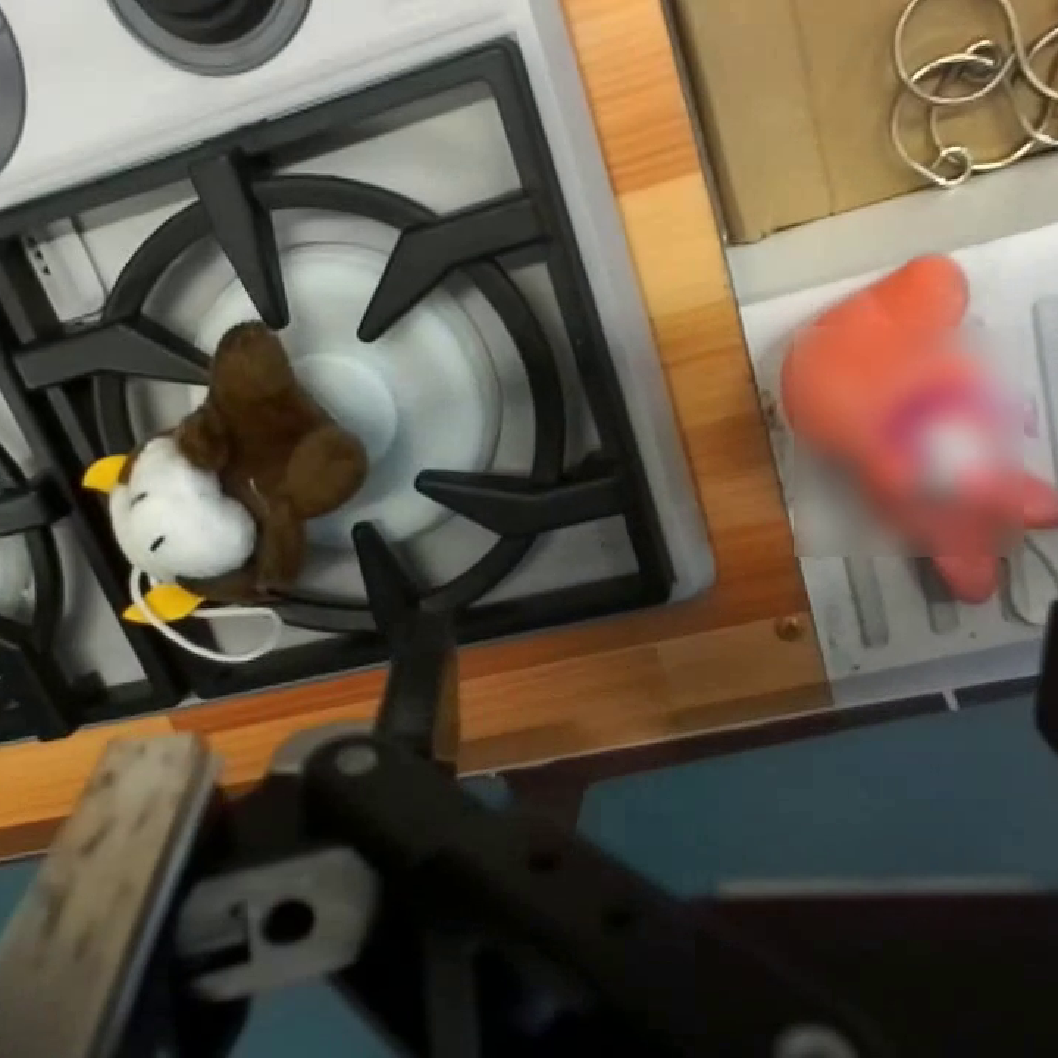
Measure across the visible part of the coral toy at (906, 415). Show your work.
True size ≈ 8.1 cm
Endpoints: (852, 296), (989, 598)
Size in the image = √((989 - 852)² + (598 - 296)²) = 332 px
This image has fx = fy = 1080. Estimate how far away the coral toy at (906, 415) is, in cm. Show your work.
Depth = focal length · true size / size in the image = 1080 · 8.1 / 332 = 26.3 cm
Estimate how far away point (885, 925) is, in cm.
9.1
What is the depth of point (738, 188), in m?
0.331
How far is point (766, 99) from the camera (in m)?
0.320
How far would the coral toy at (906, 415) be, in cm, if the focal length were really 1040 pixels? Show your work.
Depth = focal length · true size / size in the image = 1040 · 8.1 / 332 = 25.4 cm
